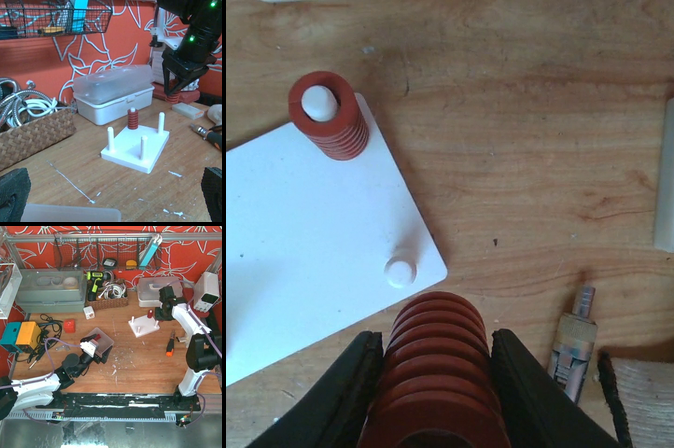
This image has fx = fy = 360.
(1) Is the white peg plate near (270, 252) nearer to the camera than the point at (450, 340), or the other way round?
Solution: point at (450, 340)
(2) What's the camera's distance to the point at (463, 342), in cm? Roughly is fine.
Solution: 9
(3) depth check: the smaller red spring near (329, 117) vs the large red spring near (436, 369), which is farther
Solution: smaller red spring
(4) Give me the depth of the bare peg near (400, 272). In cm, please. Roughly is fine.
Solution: 19
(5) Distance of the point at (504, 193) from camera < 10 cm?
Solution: No
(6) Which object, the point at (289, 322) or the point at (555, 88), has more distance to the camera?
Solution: point at (555, 88)
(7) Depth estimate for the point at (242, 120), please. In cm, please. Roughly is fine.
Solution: 21
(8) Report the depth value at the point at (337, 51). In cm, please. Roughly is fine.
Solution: 22
